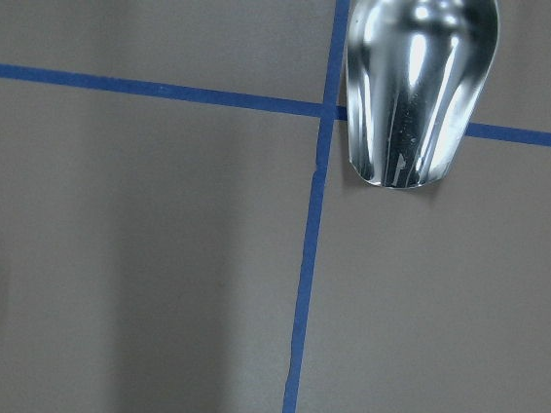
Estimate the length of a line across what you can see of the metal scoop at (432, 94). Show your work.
Physical size ~ 8.7 cm
Edge pixels: (347, 94), (479, 94)
Size in pixels = 479 - 347 = 132 px
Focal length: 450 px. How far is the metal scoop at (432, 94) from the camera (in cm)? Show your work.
Distance = focal length * physical size / size in pixels = 450 * 8.7 / 132 = 29.7 cm
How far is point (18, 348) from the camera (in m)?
0.342
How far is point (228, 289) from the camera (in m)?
0.338
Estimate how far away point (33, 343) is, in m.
0.341
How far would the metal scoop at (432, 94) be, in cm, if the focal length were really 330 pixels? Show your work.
Distance = focal length * physical size / size in pixels = 330 * 8.7 / 132 = 21.7 cm
